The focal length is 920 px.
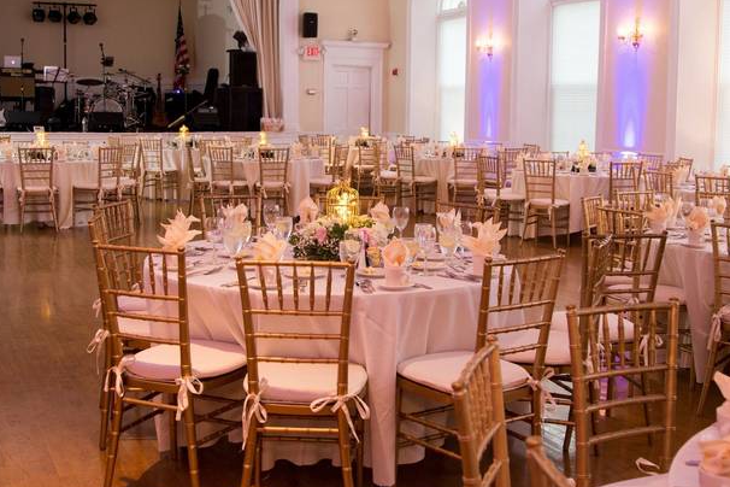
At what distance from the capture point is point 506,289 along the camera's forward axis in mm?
4474

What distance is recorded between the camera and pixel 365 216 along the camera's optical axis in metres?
4.59

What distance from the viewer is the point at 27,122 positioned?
17.9 m

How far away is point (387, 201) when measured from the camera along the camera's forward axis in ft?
44.6

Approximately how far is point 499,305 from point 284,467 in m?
1.24

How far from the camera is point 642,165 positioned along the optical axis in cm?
991

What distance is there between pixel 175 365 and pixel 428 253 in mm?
1419

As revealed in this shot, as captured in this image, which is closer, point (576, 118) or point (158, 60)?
point (576, 118)

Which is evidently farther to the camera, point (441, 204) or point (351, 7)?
point (351, 7)

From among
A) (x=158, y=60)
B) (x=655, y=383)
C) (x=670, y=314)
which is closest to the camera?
(x=670, y=314)

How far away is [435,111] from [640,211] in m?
11.6

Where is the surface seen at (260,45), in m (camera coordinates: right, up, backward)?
(-1.93, 3.68, -16.98)

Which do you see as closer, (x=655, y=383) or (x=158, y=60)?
(x=655, y=383)

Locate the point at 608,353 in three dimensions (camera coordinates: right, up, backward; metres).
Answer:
(0.83, -0.38, -3.11)

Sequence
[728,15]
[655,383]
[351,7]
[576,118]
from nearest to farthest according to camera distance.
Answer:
1. [655,383]
2. [728,15]
3. [576,118]
4. [351,7]

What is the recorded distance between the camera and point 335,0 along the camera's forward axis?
1730cm

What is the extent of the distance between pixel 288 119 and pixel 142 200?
391cm

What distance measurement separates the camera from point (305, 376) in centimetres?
369

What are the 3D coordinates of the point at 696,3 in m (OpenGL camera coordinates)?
(4.17, 3.02, -11.17)

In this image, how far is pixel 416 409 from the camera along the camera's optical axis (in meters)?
4.16

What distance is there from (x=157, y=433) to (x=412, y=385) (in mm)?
1380

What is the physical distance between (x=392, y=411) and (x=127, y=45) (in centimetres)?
1908

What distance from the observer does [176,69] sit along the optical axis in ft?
68.6
